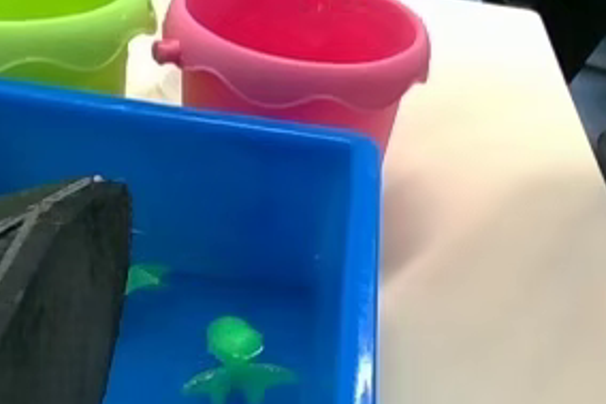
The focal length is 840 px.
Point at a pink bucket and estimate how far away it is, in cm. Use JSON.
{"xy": [254, 26], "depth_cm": 41.2}
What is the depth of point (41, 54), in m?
0.318
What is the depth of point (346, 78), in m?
0.335
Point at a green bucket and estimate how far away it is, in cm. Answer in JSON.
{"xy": [9, 5], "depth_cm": 40.0}
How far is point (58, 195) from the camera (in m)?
0.081
